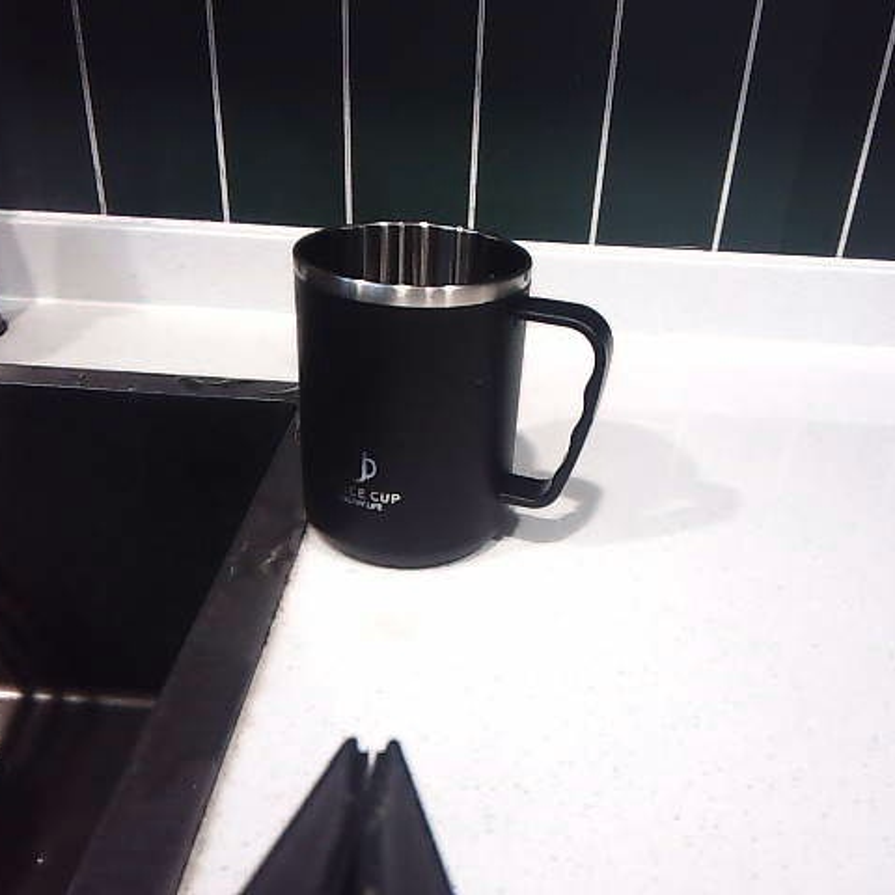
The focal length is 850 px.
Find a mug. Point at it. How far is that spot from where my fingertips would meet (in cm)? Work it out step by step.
Where the fingertips would meet: at (380, 774), depth ~ 9.6 cm
Mug: at (414, 312), depth ~ 27.5 cm
Forward = object depth - fingertip depth = 27.5 - 9.6 = 17.9 cm
Right of the fingertips ~ -0.6 cm
Down from the fingertips ~ -8.0 cm
Total distance = sqrt(forward**2 + right**2 + down**2) = sqrt(17.9**2 + (-0.6)**2 + (-8.0)**2) = 19.6 cm
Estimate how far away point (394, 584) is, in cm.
31.2
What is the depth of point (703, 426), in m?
0.44
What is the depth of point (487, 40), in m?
0.48
